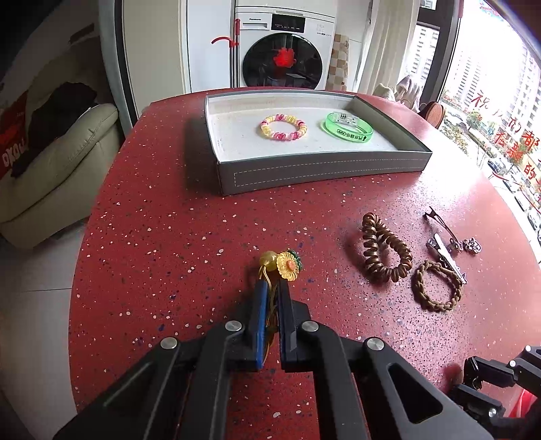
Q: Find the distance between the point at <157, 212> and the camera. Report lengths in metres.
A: 0.173 metres.
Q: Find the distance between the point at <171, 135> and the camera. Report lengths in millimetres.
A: 262 millimetres.
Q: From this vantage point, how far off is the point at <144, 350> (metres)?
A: 0.104 metres.
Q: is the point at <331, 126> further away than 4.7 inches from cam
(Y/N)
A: Y.
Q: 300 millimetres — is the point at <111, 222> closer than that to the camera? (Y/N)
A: Y.
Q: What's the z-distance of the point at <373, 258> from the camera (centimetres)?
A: 14.4 centimetres.
